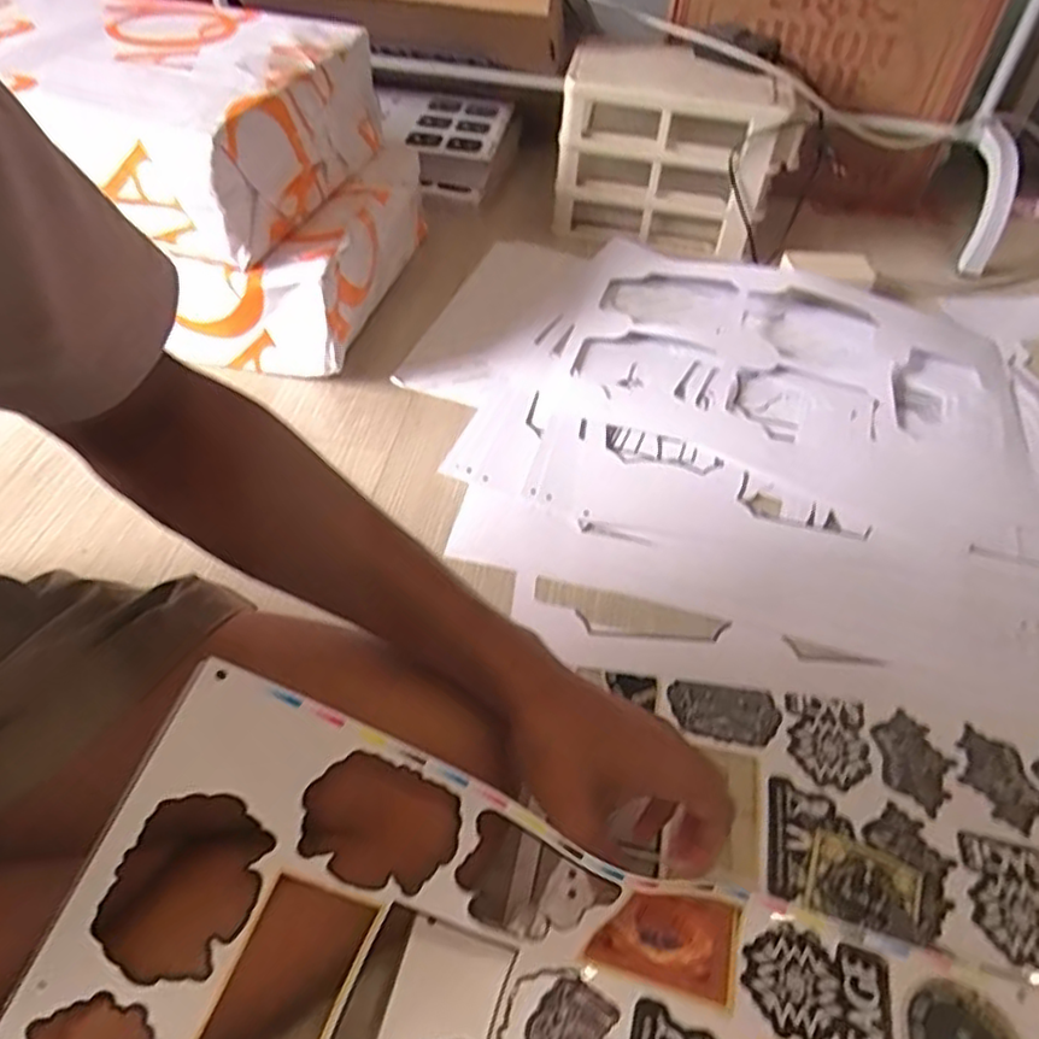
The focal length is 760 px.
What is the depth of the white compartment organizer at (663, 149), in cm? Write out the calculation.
Opposite edges: (557, 152), (797, 152)
True span ~ 30.9 cm
Span in the image = 797 - 557 = 240 px
Depth = focal length * true span / span in the image = 760 * 30.9 / 240 = 97.8 cm
